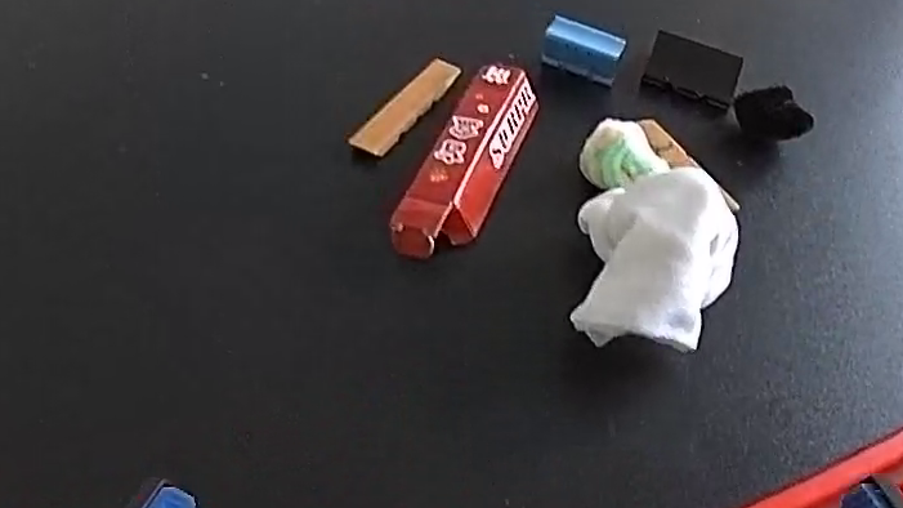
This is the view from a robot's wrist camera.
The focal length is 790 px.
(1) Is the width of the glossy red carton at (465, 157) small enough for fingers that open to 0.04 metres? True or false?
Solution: true
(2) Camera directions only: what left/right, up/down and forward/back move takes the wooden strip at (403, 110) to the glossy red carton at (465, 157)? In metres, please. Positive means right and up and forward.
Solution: (+0.025, -0.022, -0.026)
